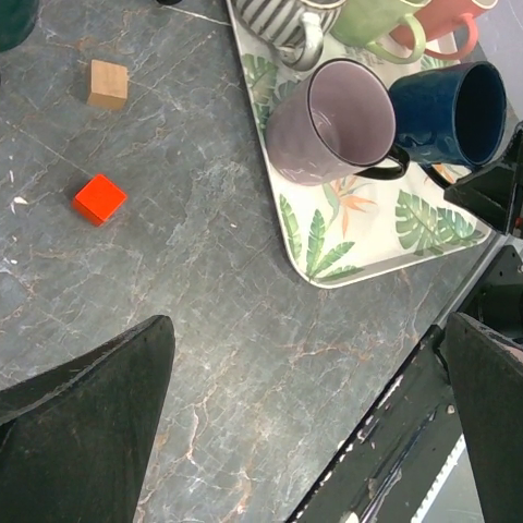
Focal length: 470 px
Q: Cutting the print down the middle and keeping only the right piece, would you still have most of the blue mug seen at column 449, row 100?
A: Yes.
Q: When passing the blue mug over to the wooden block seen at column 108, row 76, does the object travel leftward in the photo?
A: Yes.
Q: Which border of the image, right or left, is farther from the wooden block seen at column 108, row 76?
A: Right.
